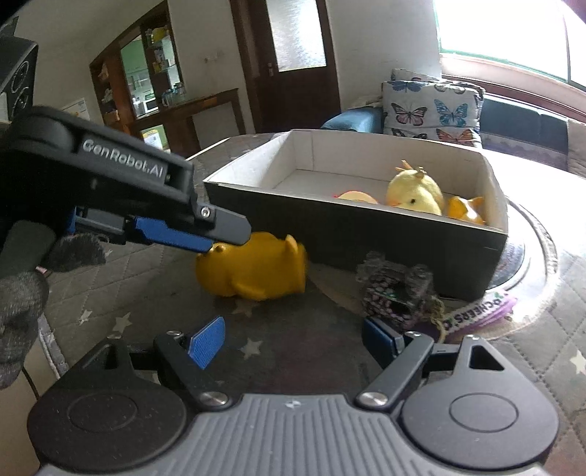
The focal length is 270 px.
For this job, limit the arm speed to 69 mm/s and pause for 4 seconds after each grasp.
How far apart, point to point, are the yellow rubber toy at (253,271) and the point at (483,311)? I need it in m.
0.179 m.
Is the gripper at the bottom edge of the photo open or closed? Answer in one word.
Open
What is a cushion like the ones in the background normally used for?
It is used to make sitting or leaning back more comfortable.
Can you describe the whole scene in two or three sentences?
A black gripper with blue pads is in front of a table with a grey, star-patterned cover, and another black gripper reaches in from the left. On the table are a rounded orange-yellow object, a few small items and an open box, black outside and white inside, holding yellow objects. Behind it are a dark door, a window and a blue seat with patterned cushions.
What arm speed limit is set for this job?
69 mm/s
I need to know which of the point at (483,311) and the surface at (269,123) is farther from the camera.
The surface at (269,123).
